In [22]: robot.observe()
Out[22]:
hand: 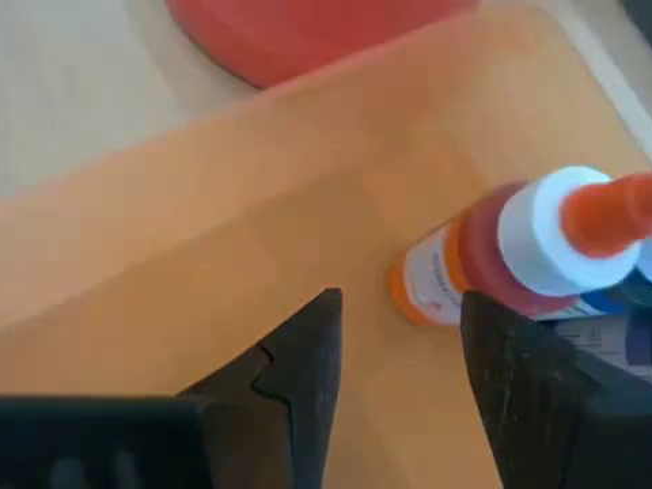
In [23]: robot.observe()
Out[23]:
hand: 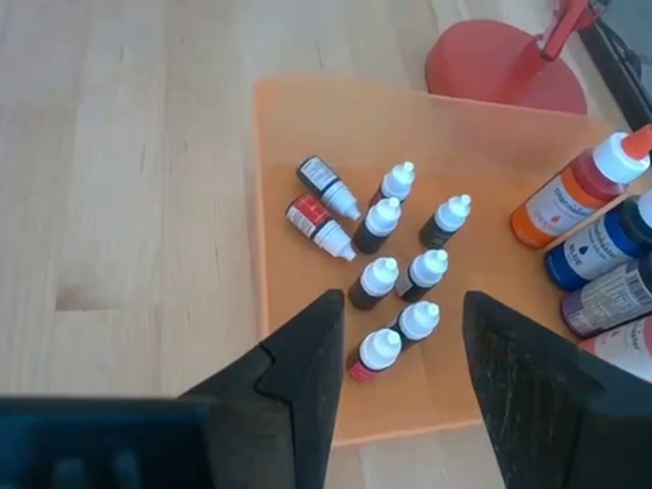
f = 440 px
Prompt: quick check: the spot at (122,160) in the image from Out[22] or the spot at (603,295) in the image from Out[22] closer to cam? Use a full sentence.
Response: Depth-wise, of the spot at (122,160) in the image from Out[22] and the spot at (603,295) in the image from Out[22], the nearer is the spot at (603,295) in the image from Out[22].

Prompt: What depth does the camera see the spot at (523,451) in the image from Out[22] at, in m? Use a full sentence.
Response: The spot at (523,451) in the image from Out[22] lies at roughly 0.073 m from the camera.

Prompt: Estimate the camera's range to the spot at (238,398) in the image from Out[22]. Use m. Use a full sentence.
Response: The depth of the spot at (238,398) in the image from Out[22] is 0.061 m.

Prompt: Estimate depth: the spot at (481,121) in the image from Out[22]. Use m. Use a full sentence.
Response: The spot at (481,121) in the image from Out[22] appears at a camera distance of 0.208 m.

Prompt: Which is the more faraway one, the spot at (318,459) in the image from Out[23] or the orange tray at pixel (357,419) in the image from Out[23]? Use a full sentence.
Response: Between the spot at (318,459) in the image from Out[23] and the orange tray at pixel (357,419) in the image from Out[23], the object deeper in the scene is the orange tray at pixel (357,419) in the image from Out[23].

